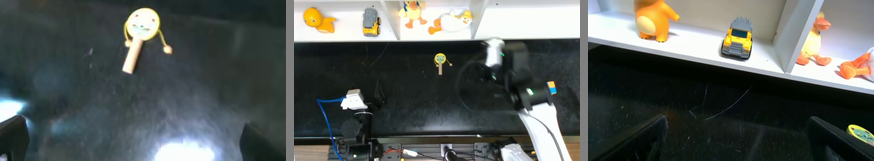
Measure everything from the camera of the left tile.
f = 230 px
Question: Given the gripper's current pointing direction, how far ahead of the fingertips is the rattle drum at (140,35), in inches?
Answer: 9.2 inches

